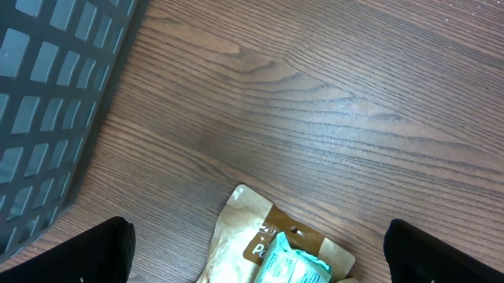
Along the approach axis only, how far from the fingertips to the teal packet near column 291, row 266?
A: 23 millimetres
B: 48 millimetres
C: 99 millimetres
C
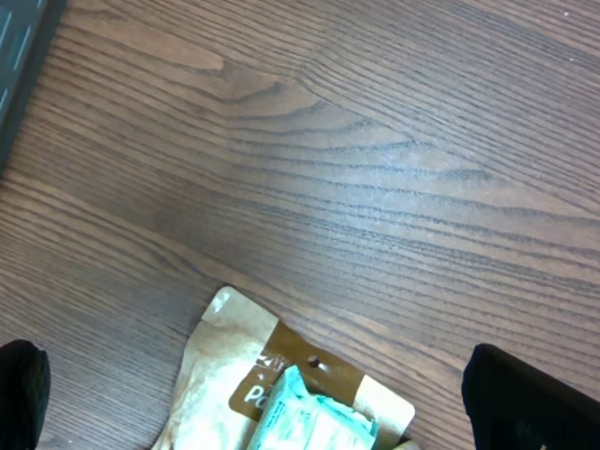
Along the approach axis only, how far from the fingertips to the beige pouch?
A: 133 millimetres
B: 35 millimetres
C: 68 millimetres
A
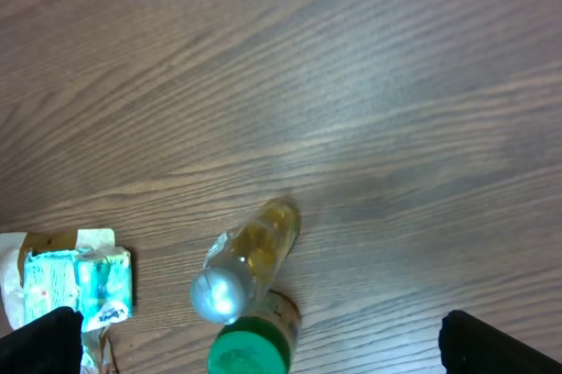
Along the approach axis only, how far from the fingertips to the green-lidded jar?
A: 128 millimetres
B: 211 millimetres
A
